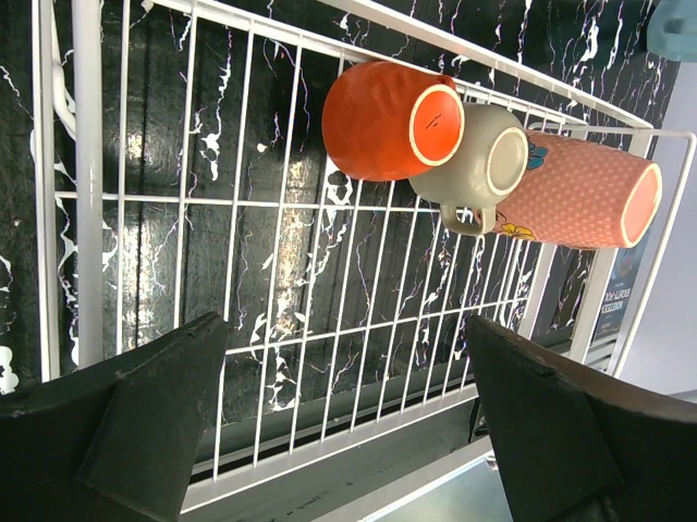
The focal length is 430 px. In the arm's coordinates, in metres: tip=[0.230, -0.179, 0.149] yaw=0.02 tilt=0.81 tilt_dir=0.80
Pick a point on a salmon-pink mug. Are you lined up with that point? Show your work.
Salmon-pink mug: at (586, 195)
Going straight down, the gripper lands at: (206, 233)
Offset right in the picture ≈ 0.194 m
Offset up in the picture ≈ 0.025 m
Picture right, in the arm's axes = (cos(yaw), sin(yaw)) = (cos(0.02), sin(0.02)) = (1.000, 0.020)
Picture up, in the arm's axes = (-sin(yaw), cos(yaw)) = (-0.020, 1.000)
Move = offset right × picture right + offset up × picture up = 0.194 × (1.000, 0.020) + 0.025 × (-0.020, 1.000) = (0.194, 0.029) m
Target = tip + move = (0.230, -0.179) + (0.194, 0.029) = (0.424, -0.150) m
Length of the move = √(0.194² + 0.029²) = 0.196 m
Lined up (within 0.02 m)? 0.196 ≥ 0.02, so no
